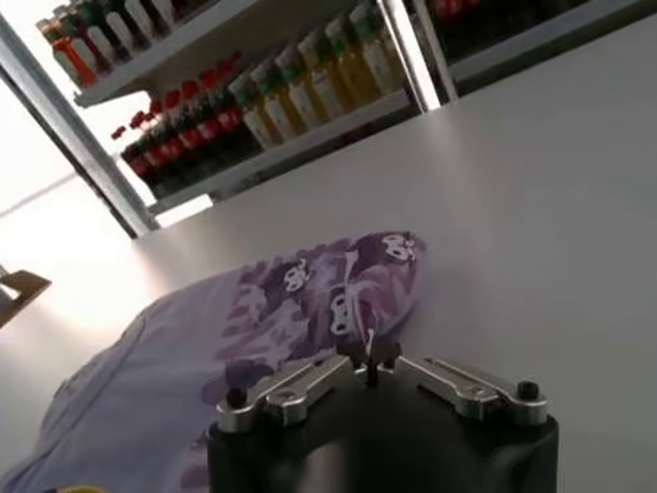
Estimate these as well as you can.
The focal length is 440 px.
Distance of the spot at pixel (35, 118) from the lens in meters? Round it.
1.2
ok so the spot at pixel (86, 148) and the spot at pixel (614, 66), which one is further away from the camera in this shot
spot at pixel (86, 148)
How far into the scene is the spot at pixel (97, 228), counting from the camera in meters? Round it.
2.5
